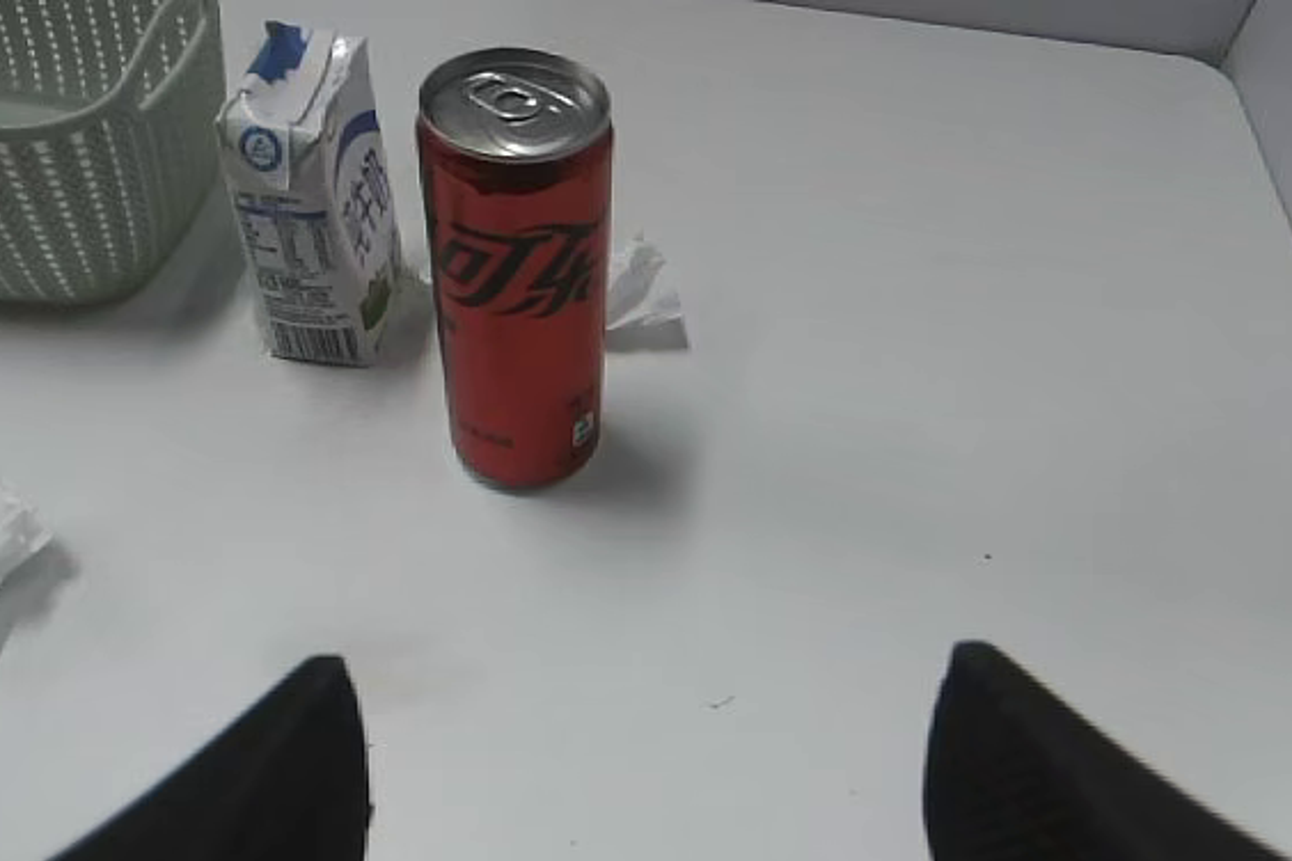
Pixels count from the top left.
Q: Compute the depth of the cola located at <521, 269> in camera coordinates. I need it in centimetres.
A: 32.8 centimetres
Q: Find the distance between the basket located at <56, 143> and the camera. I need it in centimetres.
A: 36.8 centimetres
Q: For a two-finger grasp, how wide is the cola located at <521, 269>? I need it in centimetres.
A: 5.4 centimetres
